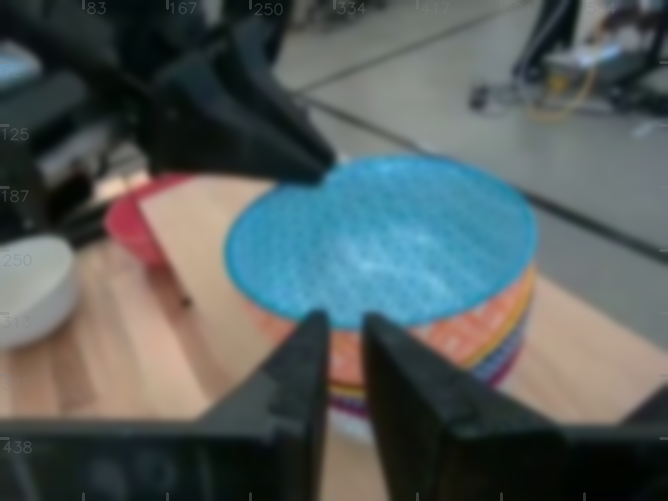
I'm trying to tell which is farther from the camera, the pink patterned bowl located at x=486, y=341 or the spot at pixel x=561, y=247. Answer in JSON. {"result": "spot at pixel x=561, y=247"}
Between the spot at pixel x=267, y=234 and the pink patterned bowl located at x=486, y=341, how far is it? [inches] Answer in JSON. {"result_in": 4}
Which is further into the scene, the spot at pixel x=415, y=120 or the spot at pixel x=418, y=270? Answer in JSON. {"result": "spot at pixel x=415, y=120"}
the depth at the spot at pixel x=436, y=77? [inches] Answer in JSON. {"result_in": 135}
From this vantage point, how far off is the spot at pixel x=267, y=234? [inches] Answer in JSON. {"result_in": 8}
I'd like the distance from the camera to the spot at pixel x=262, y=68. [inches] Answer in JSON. {"result_in": 9}
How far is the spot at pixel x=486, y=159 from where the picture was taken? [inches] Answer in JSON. {"result_in": 95}
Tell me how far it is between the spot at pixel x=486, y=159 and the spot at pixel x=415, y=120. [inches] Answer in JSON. {"result_in": 25}
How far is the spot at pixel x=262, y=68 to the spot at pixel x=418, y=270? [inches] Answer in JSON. {"result_in": 5}
